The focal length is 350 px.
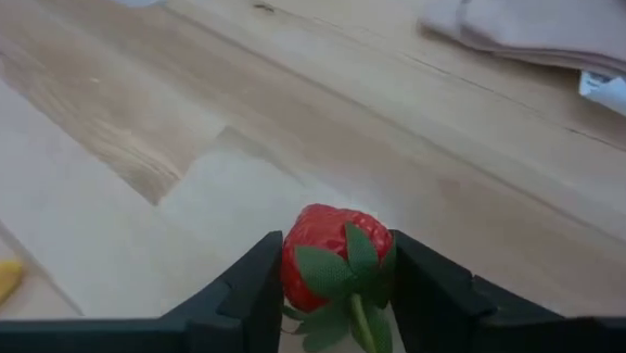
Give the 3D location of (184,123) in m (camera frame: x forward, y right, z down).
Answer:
(0.148, -0.054, -0.022)

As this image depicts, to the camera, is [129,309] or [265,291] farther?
[129,309]

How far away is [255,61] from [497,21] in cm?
9.8

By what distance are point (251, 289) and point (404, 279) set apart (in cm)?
4.0

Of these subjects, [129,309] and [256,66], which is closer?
[129,309]

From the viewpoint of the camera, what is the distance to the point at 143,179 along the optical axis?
140 millimetres

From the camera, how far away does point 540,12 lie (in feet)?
0.438

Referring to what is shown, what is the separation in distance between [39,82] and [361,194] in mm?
168

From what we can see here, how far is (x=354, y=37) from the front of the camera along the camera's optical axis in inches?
6.12

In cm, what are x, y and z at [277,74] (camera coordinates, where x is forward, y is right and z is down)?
(15.3, -1.5, -4.4)

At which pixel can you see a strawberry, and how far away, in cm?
[334,259], 8.6 cm

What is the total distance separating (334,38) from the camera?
0.157 m

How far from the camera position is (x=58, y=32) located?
18.3 cm

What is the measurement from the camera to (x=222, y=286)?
0.069 metres

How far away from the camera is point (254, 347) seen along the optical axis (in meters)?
0.064

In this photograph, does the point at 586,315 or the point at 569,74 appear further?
the point at 569,74

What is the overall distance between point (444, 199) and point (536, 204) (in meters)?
0.029

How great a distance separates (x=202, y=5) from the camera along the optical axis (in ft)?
0.577
